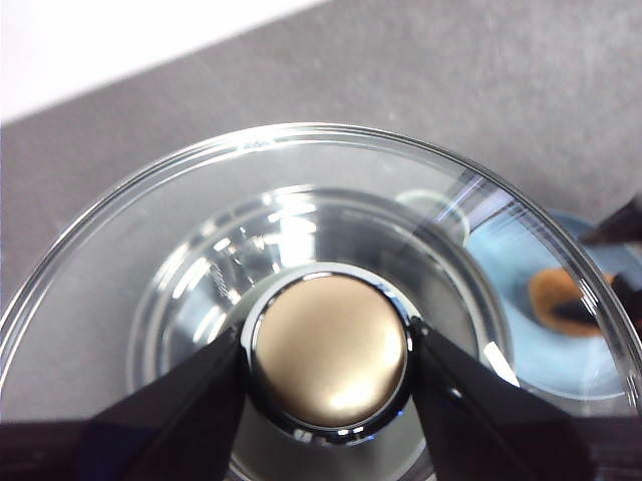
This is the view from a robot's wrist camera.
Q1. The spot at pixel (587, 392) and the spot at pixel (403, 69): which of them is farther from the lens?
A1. The spot at pixel (403, 69).

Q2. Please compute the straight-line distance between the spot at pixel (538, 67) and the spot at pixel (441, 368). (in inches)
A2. 27.5 in.

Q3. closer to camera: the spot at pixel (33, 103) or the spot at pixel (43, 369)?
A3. The spot at pixel (43, 369).

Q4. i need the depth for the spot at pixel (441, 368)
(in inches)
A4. 3.9 in.

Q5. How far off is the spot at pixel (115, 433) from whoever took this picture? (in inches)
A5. 2.5 in.

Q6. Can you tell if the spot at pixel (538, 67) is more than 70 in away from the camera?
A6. No.

